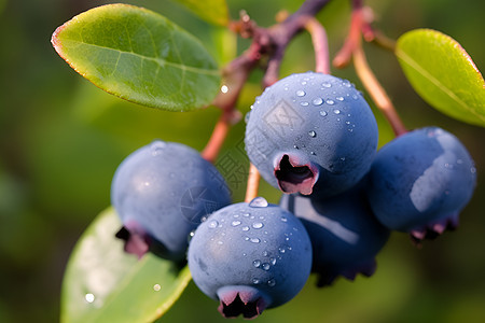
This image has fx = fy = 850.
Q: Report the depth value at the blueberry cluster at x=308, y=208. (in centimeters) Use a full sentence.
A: The camera is separated from the blueberry cluster at x=308, y=208 by 10.0 cm.
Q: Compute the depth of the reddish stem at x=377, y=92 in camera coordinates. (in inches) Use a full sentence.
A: The estimated depth of the reddish stem at x=377, y=92 from the camera is 4.5 in.
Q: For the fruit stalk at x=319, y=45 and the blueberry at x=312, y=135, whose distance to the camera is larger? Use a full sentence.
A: Between the fruit stalk at x=319, y=45 and the blueberry at x=312, y=135, the more distant from the lens is the fruit stalk.
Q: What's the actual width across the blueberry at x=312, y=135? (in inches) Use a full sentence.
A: The blueberry at x=312, y=135 measures 0.5 in across.
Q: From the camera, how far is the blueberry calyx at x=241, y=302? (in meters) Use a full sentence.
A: The blueberry calyx at x=241, y=302 has a depth from the camera of 0.093 m.
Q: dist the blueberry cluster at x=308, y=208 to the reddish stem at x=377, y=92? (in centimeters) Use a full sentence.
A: The blueberry cluster at x=308, y=208 and the reddish stem at x=377, y=92 sit about 2.3 cm from each other.
